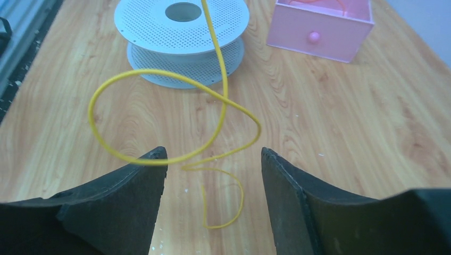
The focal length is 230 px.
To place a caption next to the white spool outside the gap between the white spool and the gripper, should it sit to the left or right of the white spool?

left

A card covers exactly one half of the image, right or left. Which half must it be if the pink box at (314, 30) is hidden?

right

